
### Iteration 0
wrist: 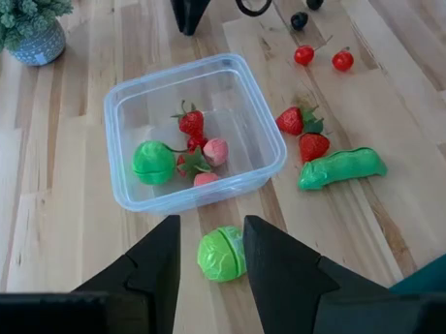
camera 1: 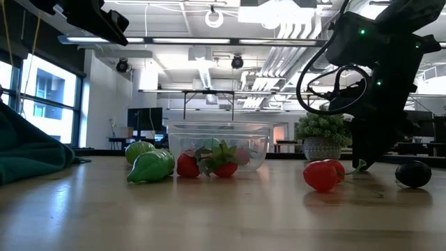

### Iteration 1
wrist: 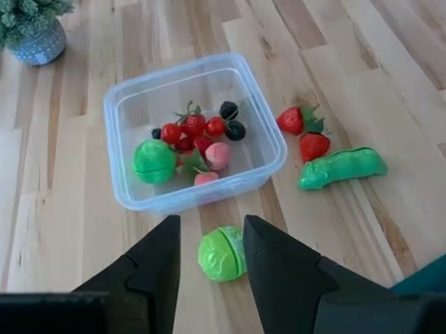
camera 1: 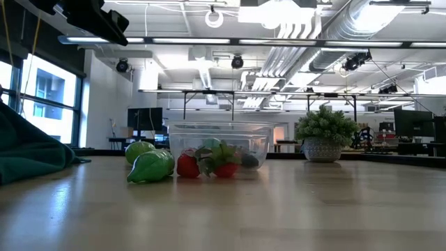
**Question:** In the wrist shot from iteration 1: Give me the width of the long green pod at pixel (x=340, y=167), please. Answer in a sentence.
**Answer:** I'd put it at 32 mm.

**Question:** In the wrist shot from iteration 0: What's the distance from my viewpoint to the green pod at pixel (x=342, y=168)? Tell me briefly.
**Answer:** Roughly 322 mm.

